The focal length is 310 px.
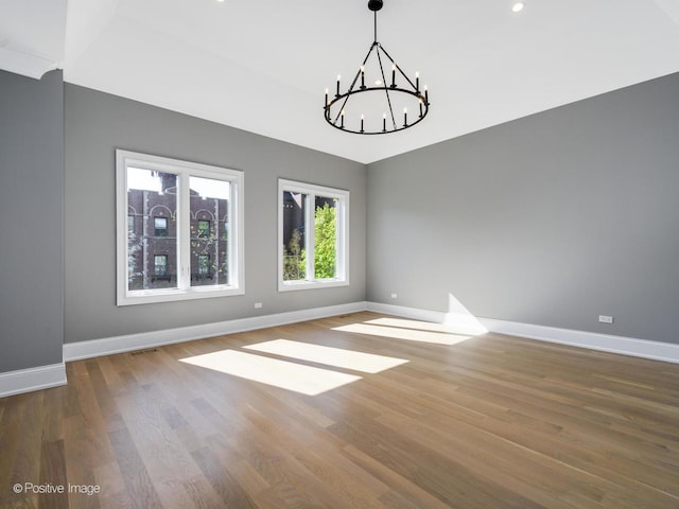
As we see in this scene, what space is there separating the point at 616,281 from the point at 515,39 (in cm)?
324

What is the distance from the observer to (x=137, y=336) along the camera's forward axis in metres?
4.02

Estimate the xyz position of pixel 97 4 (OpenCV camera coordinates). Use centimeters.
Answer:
(-204, -210, 259)

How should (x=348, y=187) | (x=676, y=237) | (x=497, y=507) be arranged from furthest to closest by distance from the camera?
(x=348, y=187), (x=676, y=237), (x=497, y=507)

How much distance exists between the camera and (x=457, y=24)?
335 cm

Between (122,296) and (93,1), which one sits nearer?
(93,1)

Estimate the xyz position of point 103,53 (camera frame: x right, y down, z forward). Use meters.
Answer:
(-2.57, -2.19, 3.35)

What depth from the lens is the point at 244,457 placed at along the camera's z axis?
1897mm

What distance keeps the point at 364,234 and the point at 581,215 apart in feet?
12.9

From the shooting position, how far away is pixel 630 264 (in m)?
3.86

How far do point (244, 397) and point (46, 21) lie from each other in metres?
3.24

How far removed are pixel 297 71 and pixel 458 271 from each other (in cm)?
408

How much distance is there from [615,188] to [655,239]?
2.49 ft

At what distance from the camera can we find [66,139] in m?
3.57

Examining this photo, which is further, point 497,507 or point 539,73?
point 539,73

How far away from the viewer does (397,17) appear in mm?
3225

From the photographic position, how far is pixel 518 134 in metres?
4.78

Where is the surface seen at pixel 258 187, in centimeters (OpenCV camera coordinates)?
(-138, -114, 521)

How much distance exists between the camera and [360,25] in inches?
132

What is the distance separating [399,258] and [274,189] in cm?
286

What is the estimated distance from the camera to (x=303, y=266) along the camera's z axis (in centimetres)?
611

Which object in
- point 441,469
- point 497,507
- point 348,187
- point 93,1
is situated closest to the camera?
point 497,507

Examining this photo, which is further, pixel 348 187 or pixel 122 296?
pixel 348 187
